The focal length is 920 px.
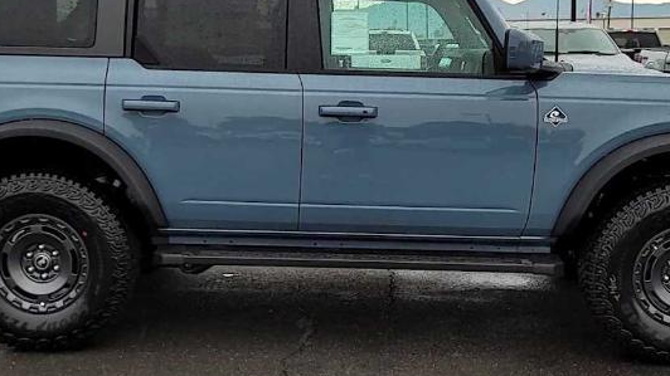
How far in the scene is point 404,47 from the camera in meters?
4.45

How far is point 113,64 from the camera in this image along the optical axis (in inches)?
175

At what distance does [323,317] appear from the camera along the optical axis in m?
5.19

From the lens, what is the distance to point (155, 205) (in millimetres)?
4463

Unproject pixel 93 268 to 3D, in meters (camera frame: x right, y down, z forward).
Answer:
(-1.17, 0.39, 4.46)

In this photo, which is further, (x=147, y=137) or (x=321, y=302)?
(x=321, y=302)

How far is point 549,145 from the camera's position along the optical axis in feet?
14.2

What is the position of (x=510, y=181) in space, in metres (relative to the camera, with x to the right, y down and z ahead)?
(0.84, -0.03, 4.37)

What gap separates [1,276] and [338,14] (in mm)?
2091

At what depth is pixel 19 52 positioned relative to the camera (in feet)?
14.8

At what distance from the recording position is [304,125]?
4.36 m

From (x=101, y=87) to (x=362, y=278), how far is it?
2.38 meters

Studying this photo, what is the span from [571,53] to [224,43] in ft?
36.3

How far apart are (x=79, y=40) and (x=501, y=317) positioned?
272cm

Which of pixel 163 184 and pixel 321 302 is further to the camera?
pixel 321 302

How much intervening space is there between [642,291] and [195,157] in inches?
88.2

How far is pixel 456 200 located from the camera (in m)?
4.41

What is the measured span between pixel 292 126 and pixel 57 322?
1.50 m

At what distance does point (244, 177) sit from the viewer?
4.43 m

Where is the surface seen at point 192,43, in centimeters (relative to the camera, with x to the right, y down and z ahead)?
(-70, -71, 449)
